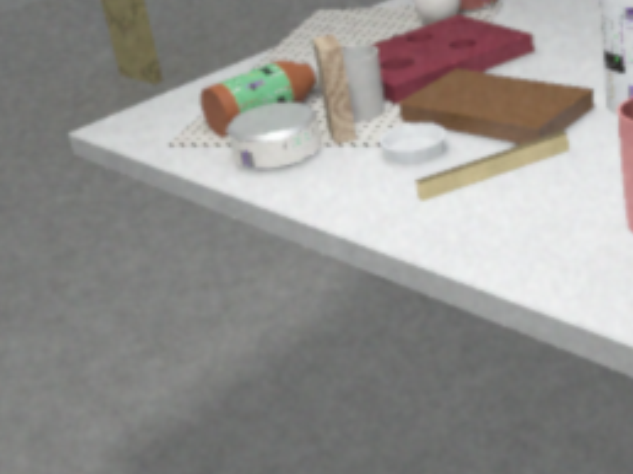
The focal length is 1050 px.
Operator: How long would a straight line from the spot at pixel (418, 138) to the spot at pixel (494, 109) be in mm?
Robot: 75
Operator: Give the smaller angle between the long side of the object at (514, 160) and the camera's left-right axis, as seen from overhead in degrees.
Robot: 22
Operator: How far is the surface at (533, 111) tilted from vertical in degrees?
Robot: 89
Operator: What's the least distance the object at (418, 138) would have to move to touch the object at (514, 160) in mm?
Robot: 49
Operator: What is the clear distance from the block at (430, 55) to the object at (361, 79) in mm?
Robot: 11
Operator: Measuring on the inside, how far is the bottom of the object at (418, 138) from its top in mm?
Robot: 11
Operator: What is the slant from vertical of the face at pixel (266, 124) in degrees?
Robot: 89
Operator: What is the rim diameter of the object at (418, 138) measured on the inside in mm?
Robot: 54
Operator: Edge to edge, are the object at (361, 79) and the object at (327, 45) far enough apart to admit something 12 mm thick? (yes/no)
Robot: No.
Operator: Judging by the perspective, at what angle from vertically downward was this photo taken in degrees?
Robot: 62
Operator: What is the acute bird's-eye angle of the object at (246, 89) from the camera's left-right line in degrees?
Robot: 36
